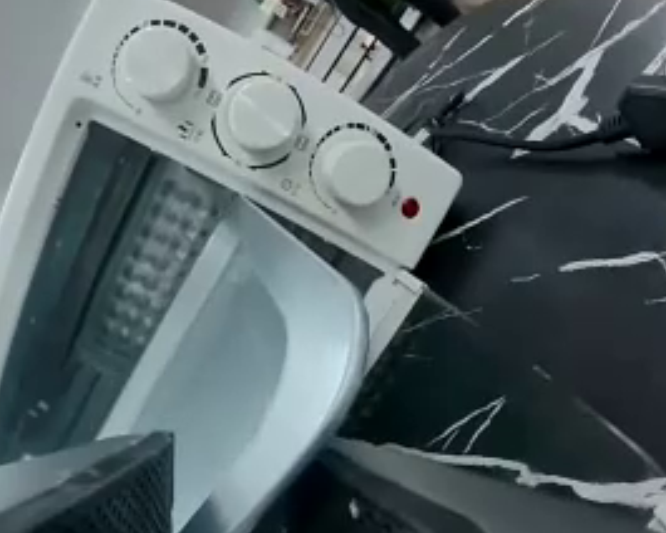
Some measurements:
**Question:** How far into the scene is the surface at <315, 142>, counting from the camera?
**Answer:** about 207 millimetres

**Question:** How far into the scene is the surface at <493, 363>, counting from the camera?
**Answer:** about 194 millimetres

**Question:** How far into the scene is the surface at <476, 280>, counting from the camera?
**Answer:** about 231 millimetres

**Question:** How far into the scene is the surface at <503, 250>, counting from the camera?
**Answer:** about 223 millimetres

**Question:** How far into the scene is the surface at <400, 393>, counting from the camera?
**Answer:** about 238 millimetres

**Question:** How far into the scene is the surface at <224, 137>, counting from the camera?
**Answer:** about 192 millimetres

